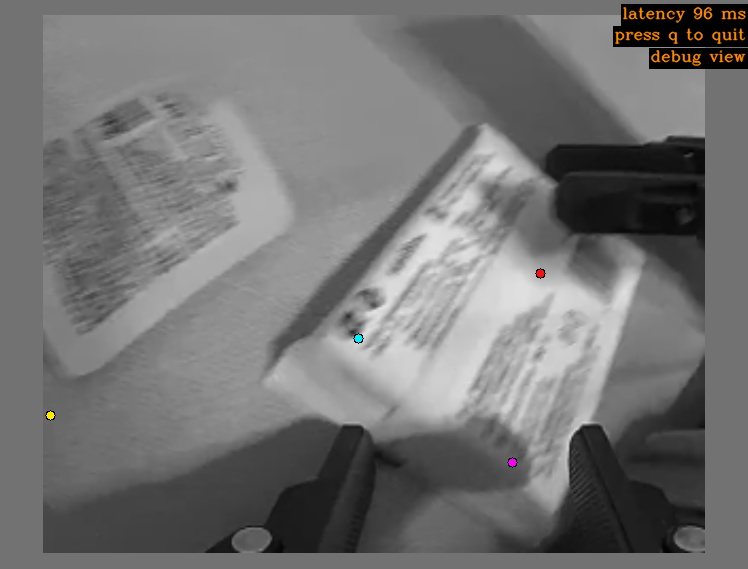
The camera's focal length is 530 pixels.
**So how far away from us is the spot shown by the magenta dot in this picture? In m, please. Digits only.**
0.133

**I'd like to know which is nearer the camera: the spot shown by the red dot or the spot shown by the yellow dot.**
spot shown by the yellow dot

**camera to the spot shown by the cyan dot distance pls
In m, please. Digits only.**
0.130

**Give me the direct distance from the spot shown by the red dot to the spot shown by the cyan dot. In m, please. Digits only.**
0.068

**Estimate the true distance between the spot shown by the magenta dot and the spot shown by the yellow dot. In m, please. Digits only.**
0.118

